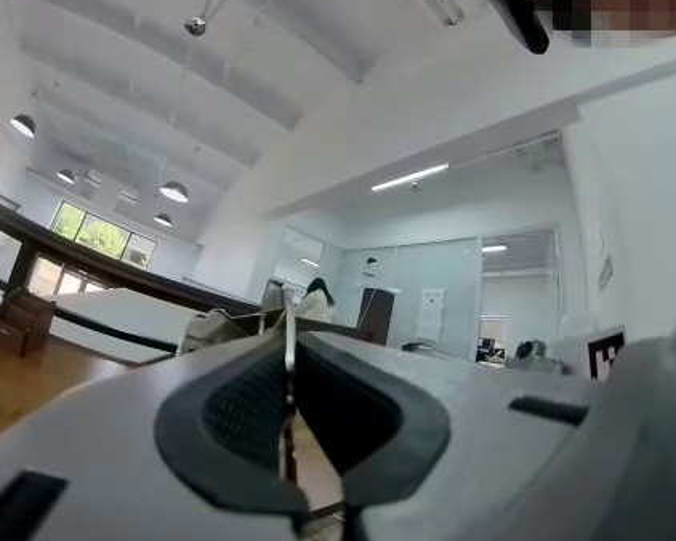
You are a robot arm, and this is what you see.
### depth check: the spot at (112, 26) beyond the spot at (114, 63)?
Nope.

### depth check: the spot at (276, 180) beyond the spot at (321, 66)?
Yep.

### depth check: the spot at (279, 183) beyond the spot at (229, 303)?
Yep.

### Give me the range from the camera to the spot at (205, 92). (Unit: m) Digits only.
2.76

